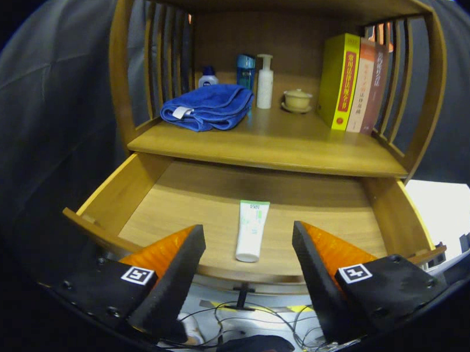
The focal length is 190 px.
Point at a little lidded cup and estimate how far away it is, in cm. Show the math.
Position in the image: (297, 100)
Opposite edges: (281, 100), (311, 102)
Size in the image = √((311 - 281)² + (102 - 100)²) = 30 px
Actual size ≈ 9.4 cm
Depth = focal length × actual size / size in the image = 190 × 9.4 / 30 = 59.5 cm
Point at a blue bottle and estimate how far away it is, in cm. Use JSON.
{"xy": [245, 71], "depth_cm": 52.8}
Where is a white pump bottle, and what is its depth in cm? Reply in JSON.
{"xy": [265, 82], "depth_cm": 56.2}
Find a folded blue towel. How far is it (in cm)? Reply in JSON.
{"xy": [208, 106], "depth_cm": 41.0}
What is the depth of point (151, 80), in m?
0.387
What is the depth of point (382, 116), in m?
0.404
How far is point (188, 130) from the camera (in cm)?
41.5
